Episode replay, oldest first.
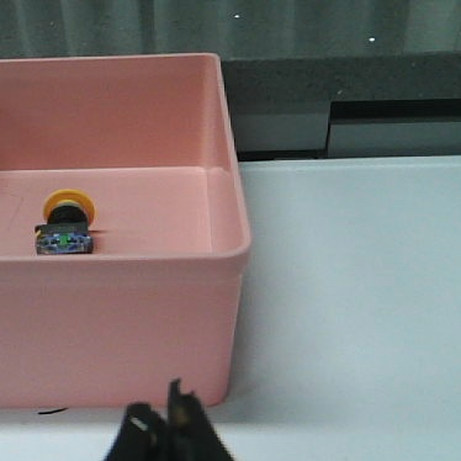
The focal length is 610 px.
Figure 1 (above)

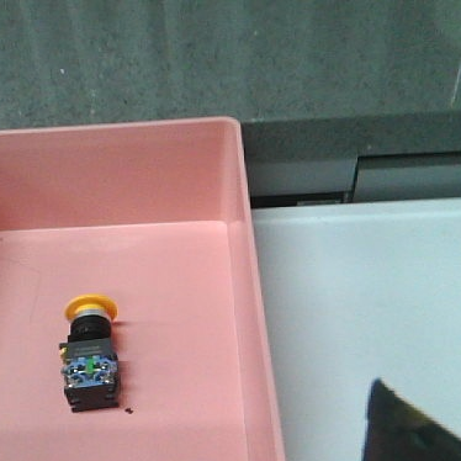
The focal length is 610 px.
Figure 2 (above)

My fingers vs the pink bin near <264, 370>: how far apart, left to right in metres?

right by 0.050 metres

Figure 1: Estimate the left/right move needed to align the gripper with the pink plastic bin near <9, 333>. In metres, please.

left by 0.073 metres

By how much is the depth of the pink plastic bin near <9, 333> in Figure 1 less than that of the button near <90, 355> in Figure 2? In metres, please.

0.119 metres

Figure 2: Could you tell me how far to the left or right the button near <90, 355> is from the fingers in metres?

left by 0.047 metres

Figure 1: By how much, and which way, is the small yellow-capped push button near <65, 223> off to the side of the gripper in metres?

left by 0.068 metres

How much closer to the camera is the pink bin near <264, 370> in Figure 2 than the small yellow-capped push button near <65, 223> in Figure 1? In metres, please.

0.128 metres

